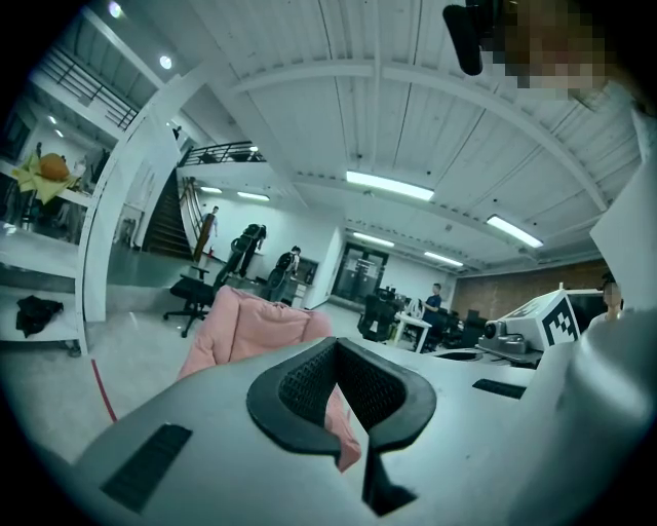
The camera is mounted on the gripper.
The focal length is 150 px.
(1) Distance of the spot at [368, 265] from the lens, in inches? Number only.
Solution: 185.6
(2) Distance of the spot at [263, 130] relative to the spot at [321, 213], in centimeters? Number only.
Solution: 252.7
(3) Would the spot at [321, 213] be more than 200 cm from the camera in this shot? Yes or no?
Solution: yes
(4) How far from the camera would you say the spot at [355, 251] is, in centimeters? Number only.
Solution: 482.2
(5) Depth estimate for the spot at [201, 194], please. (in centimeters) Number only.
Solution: 455.5
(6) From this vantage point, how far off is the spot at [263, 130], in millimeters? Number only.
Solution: 1855
